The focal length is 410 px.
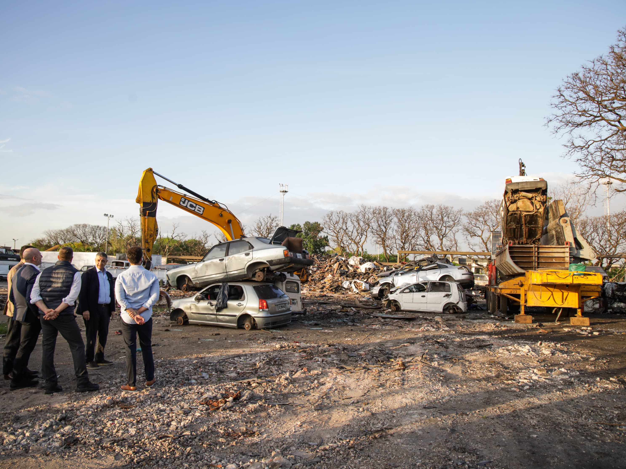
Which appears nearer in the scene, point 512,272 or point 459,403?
point 459,403

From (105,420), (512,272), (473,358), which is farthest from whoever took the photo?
(512,272)

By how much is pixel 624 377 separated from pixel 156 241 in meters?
50.1

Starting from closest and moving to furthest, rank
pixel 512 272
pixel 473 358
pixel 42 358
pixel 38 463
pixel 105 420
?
pixel 38 463
pixel 105 420
pixel 42 358
pixel 473 358
pixel 512 272

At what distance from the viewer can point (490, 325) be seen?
507 inches

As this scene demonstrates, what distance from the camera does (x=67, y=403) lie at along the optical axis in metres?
5.10

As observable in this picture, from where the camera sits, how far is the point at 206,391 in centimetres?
567

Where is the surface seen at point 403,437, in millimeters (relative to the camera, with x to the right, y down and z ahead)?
(936, 2105, 4305)

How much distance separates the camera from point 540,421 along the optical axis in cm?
478

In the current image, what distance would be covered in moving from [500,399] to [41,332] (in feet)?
29.5

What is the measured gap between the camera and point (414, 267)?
72.3 ft

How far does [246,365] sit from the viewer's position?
23.4 feet

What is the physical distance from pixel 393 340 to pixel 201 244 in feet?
139

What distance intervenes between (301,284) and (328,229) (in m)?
38.8

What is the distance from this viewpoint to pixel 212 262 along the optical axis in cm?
1299

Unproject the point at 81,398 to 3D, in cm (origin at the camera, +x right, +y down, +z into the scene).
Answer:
(-295, 209, 526)

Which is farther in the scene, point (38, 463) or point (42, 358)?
point (42, 358)

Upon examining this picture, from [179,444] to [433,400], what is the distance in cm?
324

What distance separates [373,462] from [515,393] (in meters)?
3.10

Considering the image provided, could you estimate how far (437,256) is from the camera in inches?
1192

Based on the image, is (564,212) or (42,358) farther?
(564,212)

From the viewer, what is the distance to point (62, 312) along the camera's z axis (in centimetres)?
542

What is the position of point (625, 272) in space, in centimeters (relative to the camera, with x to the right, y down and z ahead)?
(2472, 302, 3291)
